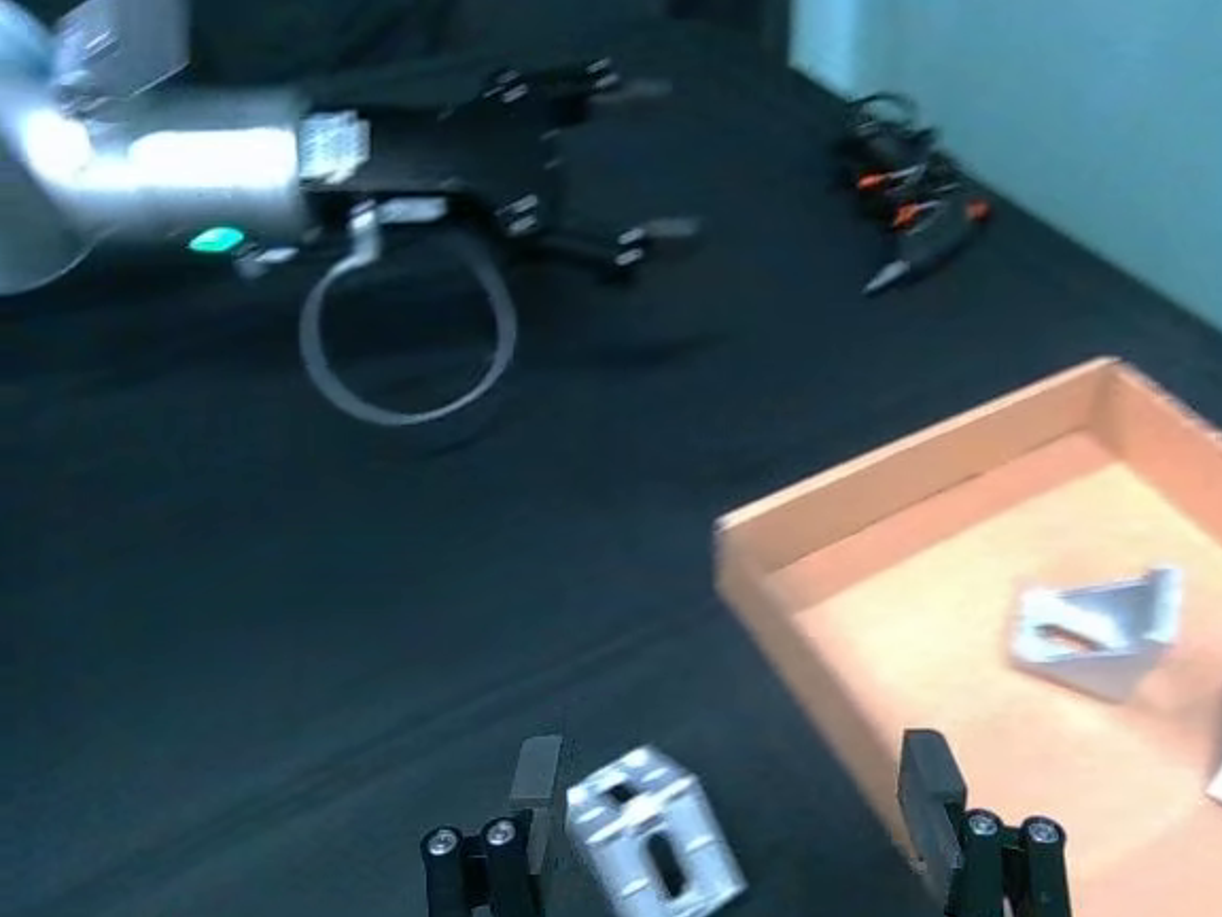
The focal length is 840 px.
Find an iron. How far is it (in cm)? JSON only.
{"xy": [646, 845], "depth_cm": 23.9}
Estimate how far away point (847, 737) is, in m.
0.269
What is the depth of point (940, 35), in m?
0.911
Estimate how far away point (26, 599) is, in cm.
32.3
